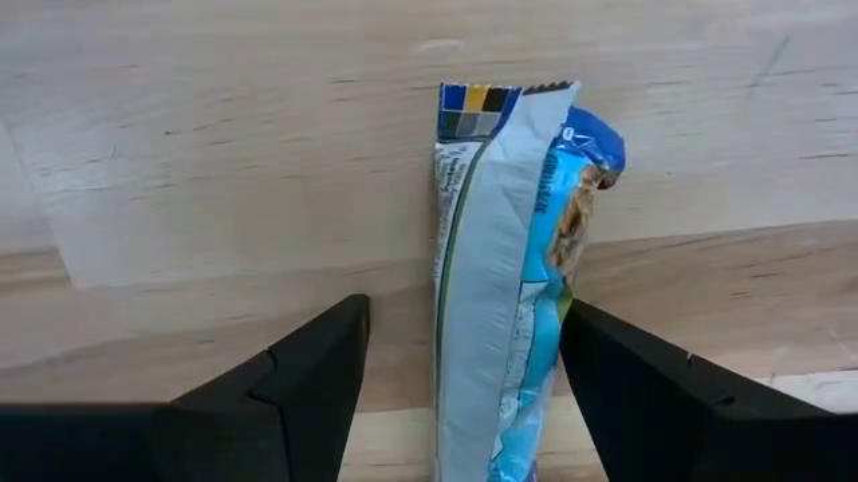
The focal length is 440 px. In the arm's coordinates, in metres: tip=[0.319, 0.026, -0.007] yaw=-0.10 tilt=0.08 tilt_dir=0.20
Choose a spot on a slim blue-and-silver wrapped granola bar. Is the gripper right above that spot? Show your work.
Slim blue-and-silver wrapped granola bar: pixel (510, 283)
Spot straight below the gripper: (472, 320)
Error right in the image ≈ 0.001 m
Error up in the image ≈ 0.024 m
Image right, in the arm's axes = (cos(yaw), sin(yaw)) = (cos(-0.10), sin(-0.10)) = (0.995, -0.100)
Image up, in the arm's axes = (-sin(yaw), cos(yaw)) = (0.100, 0.995)
Move = error right * image right + error up * image up = 0.001 * (0.995, -0.100) + 0.024 * (0.100, 0.995) = (0.003, 0.024) m
Goal = tip + move = (0.319, 0.026) + (0.003, 0.024) = (0.322, 0.050) m
Distance to move = sqrt(0.003^2 + 0.024^2) = 0.024 m
Lined up (within 0.02 m)? 0.024 >= 0.02, so no
